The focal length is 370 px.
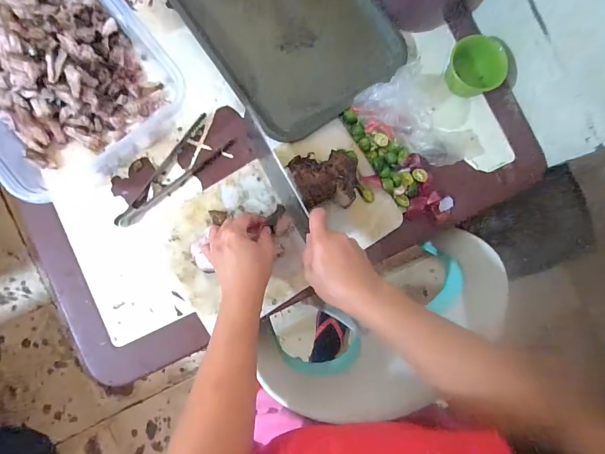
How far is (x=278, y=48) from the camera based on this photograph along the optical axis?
21.86 inches

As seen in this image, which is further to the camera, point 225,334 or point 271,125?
point 271,125

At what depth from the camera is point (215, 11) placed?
21.78 inches

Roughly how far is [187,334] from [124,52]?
422mm

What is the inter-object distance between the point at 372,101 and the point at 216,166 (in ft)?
0.808

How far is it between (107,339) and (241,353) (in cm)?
24.7

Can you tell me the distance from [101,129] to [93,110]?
2.7cm

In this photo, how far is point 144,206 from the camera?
0.520m

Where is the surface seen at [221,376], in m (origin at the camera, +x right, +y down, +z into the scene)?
(-0.077, 0.143, 0.349)

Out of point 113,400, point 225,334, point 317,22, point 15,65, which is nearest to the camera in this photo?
point 225,334

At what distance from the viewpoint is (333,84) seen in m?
0.563

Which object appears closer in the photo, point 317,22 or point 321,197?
point 321,197

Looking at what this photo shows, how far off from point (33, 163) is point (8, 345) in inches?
35.72

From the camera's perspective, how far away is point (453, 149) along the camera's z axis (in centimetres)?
53.4

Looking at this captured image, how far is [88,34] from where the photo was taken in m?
0.501

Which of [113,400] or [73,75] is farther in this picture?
[113,400]

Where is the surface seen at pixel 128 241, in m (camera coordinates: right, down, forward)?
(-0.243, 0.021, 0.511)

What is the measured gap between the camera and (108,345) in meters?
0.504

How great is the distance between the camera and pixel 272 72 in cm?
55.1

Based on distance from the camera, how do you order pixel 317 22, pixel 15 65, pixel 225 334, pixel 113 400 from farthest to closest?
pixel 113 400, pixel 317 22, pixel 15 65, pixel 225 334

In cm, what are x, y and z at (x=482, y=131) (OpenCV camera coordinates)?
(28.2, -14.9, 57.3)

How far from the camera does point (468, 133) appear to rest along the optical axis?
565 mm

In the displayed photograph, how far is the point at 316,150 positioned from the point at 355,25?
0.215m
